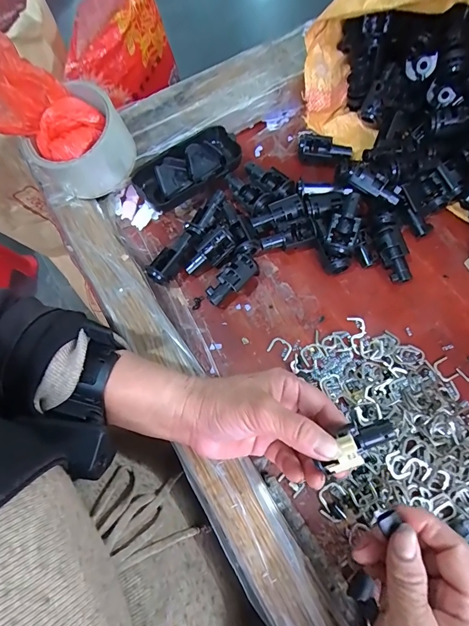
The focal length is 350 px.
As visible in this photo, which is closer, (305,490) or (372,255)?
(305,490)

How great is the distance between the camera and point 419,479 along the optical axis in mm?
271

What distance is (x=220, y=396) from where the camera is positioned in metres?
0.229

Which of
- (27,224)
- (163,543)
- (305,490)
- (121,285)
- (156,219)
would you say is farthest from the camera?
(27,224)

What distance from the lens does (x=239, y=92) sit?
376 millimetres

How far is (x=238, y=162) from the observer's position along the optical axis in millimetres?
357

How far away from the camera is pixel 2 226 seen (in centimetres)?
77.6

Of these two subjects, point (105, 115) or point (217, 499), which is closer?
point (217, 499)

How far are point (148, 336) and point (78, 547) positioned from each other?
166 mm

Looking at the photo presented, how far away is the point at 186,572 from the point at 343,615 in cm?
11.3

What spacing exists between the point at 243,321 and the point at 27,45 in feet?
1.871

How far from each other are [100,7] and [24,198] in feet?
1.245

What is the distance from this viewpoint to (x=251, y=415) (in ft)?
0.711

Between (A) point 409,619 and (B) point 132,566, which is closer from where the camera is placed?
(A) point 409,619

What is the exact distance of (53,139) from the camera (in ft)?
1.010

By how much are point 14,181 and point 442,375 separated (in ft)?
2.601

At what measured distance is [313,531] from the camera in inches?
10.41

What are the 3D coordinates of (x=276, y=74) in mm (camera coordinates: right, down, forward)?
(44, -255, 376)

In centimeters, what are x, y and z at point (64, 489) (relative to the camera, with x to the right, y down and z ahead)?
(-8.6, 8.9, 17.8)

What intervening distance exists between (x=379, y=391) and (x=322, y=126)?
29.0cm

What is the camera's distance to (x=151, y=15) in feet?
1.923

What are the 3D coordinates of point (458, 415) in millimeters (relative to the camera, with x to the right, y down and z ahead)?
(180, 83, 283)

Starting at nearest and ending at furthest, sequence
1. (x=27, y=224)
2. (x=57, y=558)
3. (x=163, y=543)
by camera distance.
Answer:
1. (x=57, y=558)
2. (x=163, y=543)
3. (x=27, y=224)
